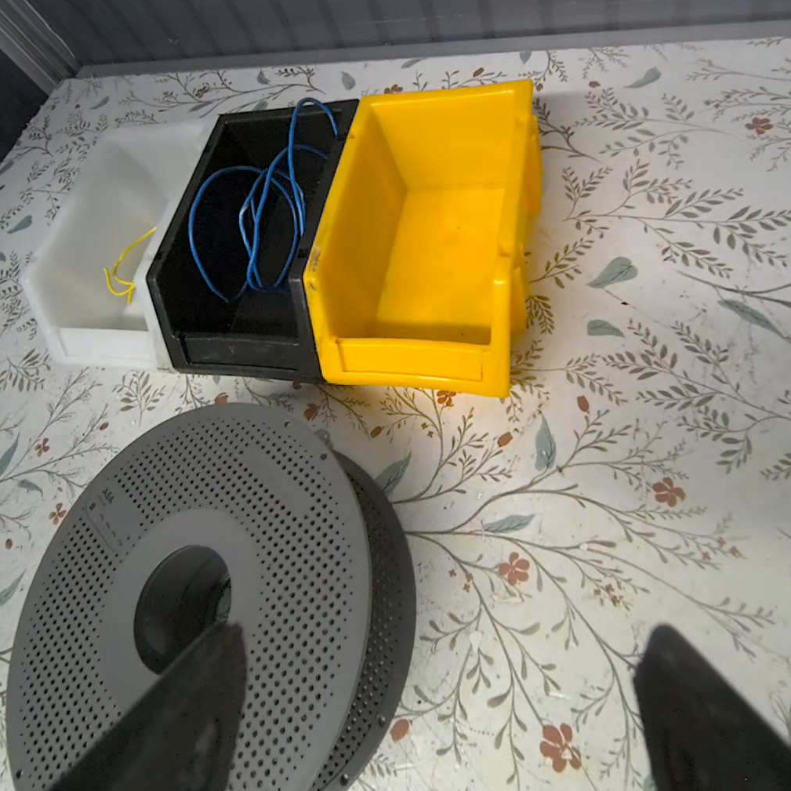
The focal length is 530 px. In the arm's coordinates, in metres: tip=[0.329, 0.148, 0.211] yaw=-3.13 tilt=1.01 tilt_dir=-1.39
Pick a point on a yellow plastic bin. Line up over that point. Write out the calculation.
Yellow plastic bin: pixel (415, 282)
Spot straight below the gripper: (544, 667)
Offset right in the image ~ -0.068 m
Offset up in the image ~ 0.228 m
Image right, in the arm's axes = (cos(yaw), sin(yaw)) = (cos(-3.13), sin(-3.13)) = (-1.000, -0.012)
Image up, in the arm's axes = (-sin(yaw), cos(yaw)) = (0.012, -1.000)
Move = offset right * image right + offset up * image up = -0.068 * (-1.000, -0.012) + 0.228 * (0.012, -1.000) = (0.071, -0.227) m
Goal = tip + move = (0.329, 0.148) + (0.071, -0.227) = (0.400, -0.079) m
Length of the move = sqrt(0.071**2 + (-0.227)**2) = 0.238 m
Lined up before the move (within 0.02 m)? 0.238 >= 0.02, so no
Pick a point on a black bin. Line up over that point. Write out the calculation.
Black bin: pixel (247, 338)
Spot straight below the gripper: (544, 667)
Offset right in the image ~ -0.170 m
Offset up in the image ~ 0.179 m
Image right, in the arm's axes = (cos(yaw), sin(yaw)) = (cos(-3.13), sin(-3.13)) = (-1.000, -0.012)
Image up, in the arm's axes = (-sin(yaw), cos(yaw)) = (0.012, -1.000)
Move = offset right * image right + offset up * image up = -0.170 * (-1.000, -0.012) + 0.179 * (0.012, -1.000) = (0.172, -0.177) m
Goal = tip + move = (0.329, 0.148) + (0.172, -0.177) = (0.501, -0.029) m
Length of the move = sqrt(0.172**2 + (-0.177)**2) = 0.247 m
Lined up before the move (within 0.02 m)? 0.247 >= 0.02, so no
